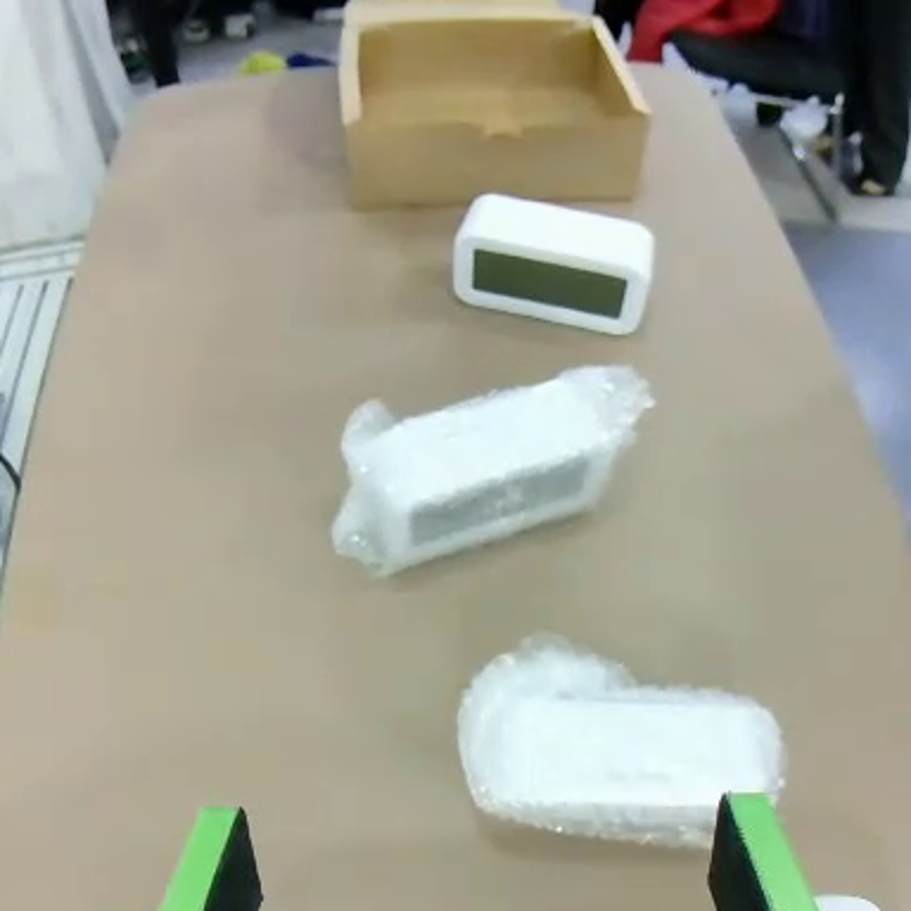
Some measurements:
what's the real distance the bare white clock at (553, 262) to the open brown cardboard box at (492, 98) 12.5 inches
Which is farther out, the open brown cardboard box or the bare white clock? the open brown cardboard box
What is the true length of the bare white clock, not its size in pixels? 5.4 inches
